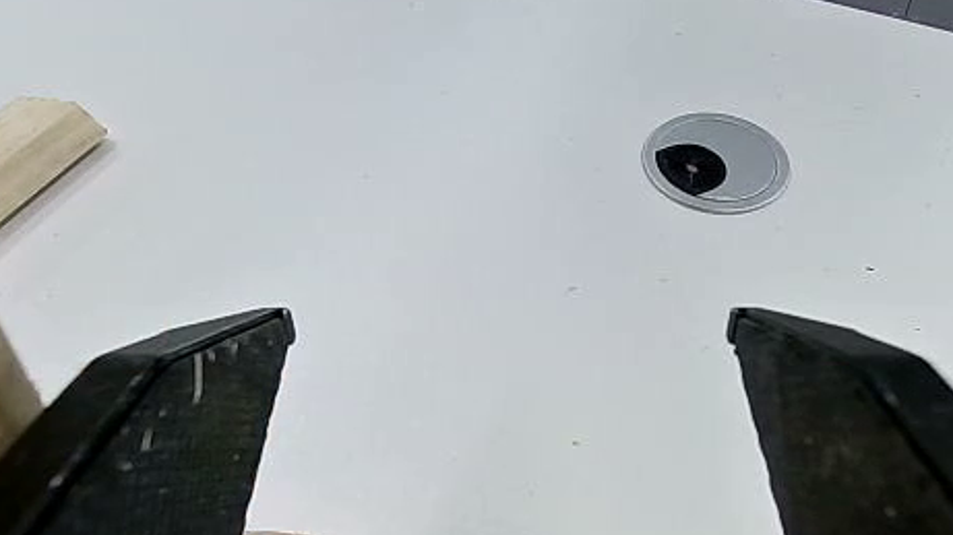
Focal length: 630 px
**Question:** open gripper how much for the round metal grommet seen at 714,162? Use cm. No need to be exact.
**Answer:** 6 cm.

